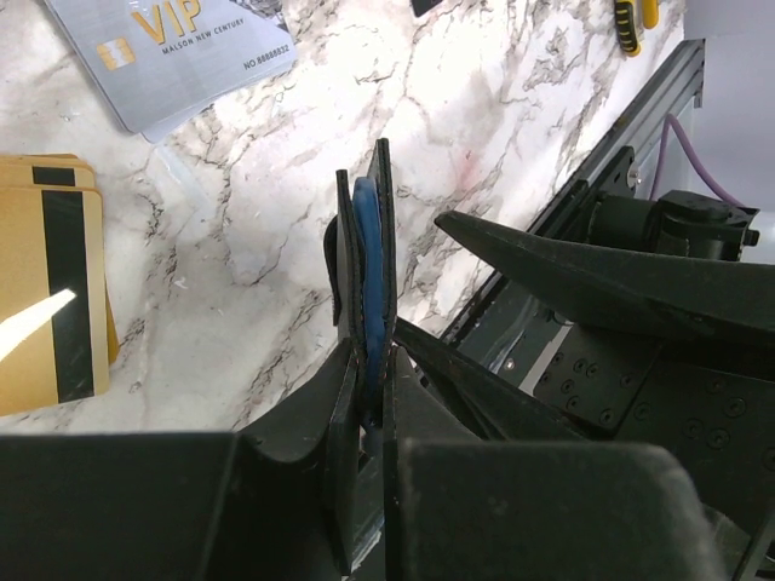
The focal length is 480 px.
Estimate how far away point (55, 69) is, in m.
0.166
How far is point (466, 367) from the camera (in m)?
0.155
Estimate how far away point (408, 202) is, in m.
0.310
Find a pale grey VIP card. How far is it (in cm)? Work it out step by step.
Position in the image: (165, 57)
Opposite edges: (87, 66), (288, 66)
Size in pixels = 288 - 87 = 201 px
Real size: about 8.4 cm
Depth = focal length * real size / size in pixels = 480 * 8.4 / 201 = 20.1 cm
